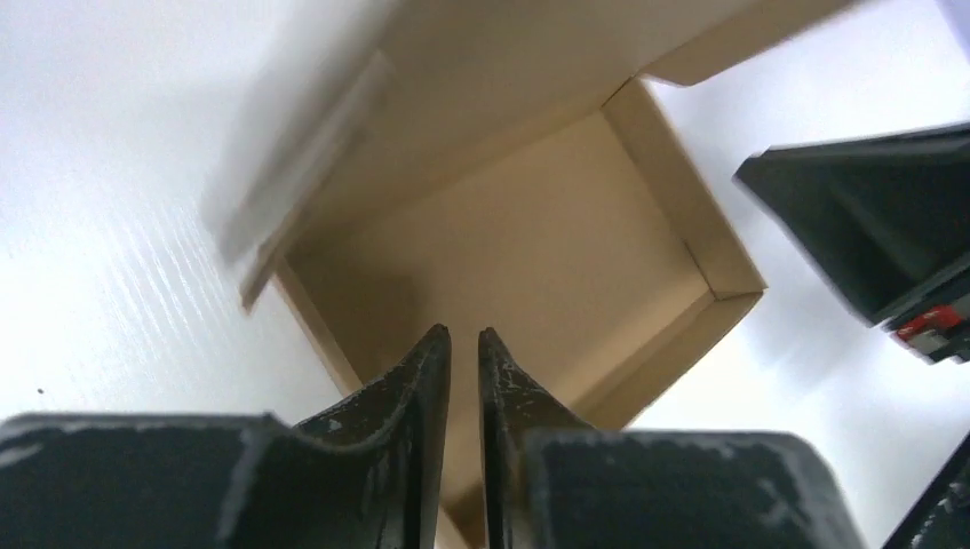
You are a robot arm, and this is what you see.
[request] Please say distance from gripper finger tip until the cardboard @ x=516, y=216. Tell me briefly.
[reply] The Euclidean distance from the gripper fingertips to the cardboard @ x=516, y=216 is 4.1 inches.
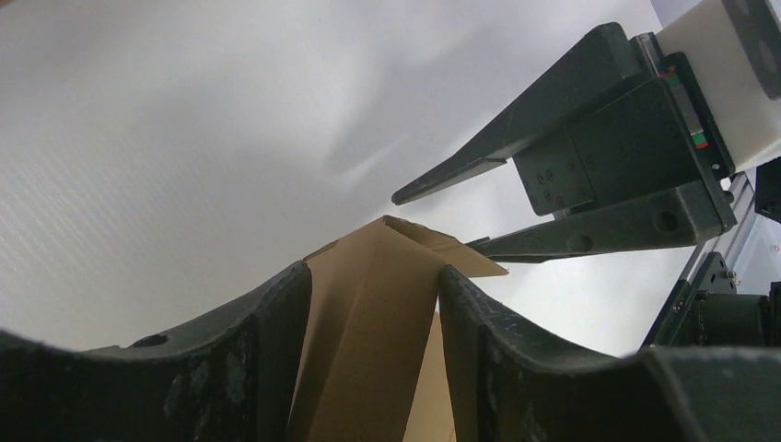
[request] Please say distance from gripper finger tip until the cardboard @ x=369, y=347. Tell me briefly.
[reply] The Euclidean distance from the gripper fingertips to the cardboard @ x=369, y=347 is 1.5 inches.
